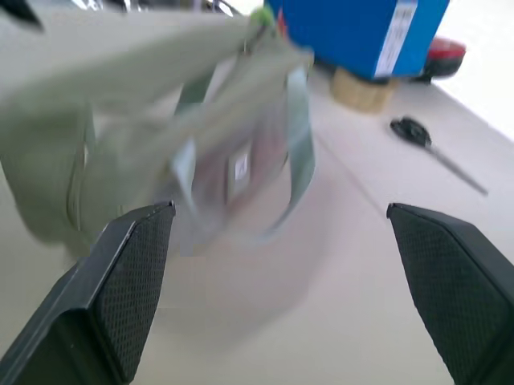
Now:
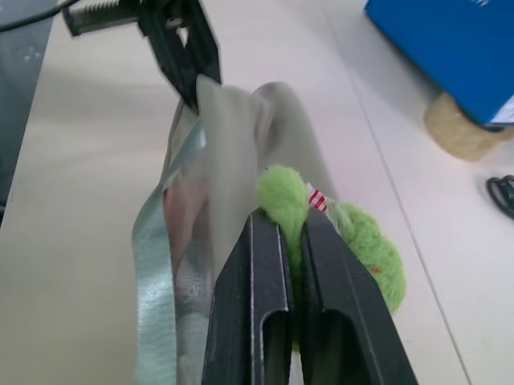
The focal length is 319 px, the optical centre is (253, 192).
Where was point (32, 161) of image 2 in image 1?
out of view
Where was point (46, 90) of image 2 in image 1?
out of view
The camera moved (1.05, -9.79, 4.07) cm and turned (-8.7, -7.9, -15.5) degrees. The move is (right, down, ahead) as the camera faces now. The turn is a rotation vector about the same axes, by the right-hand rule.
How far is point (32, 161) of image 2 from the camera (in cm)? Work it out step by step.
Same point in image 1: out of view, so can't triangulate
Depth by eye ~ 29.3 cm
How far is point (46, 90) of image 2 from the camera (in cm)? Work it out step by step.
Same point in image 1: out of view, so can't triangulate
Depth by eye ~ 33.7 cm
